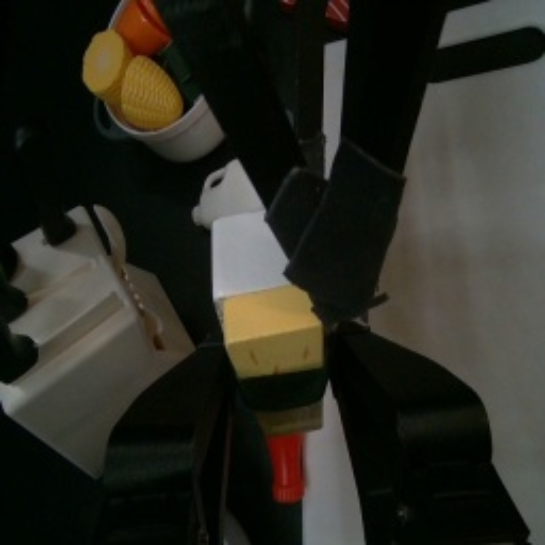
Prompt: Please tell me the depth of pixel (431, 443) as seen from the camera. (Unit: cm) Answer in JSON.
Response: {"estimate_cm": 7}

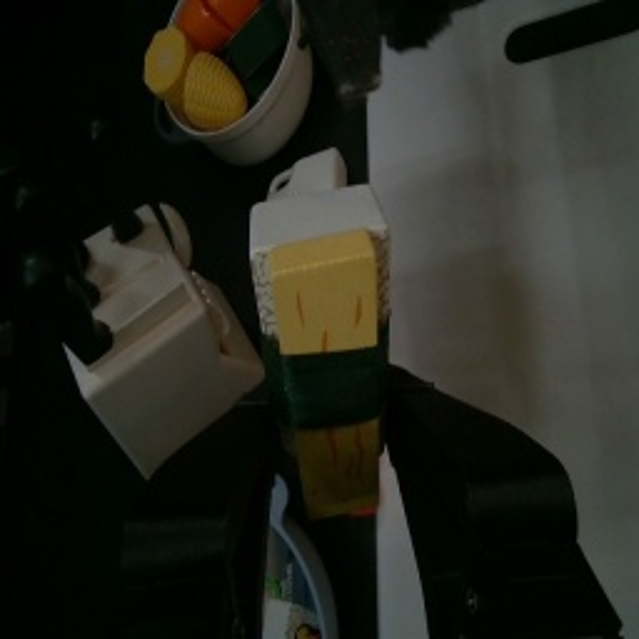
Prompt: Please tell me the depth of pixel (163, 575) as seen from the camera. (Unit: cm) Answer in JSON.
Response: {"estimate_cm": 7}

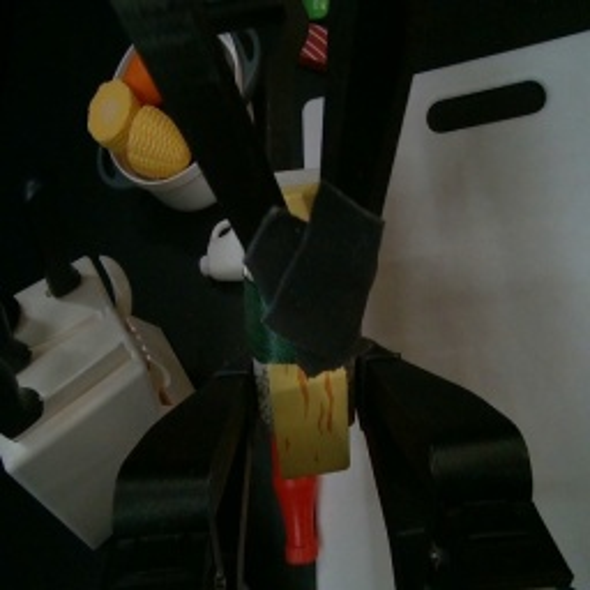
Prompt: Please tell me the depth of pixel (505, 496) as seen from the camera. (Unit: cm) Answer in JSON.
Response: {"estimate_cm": 7}

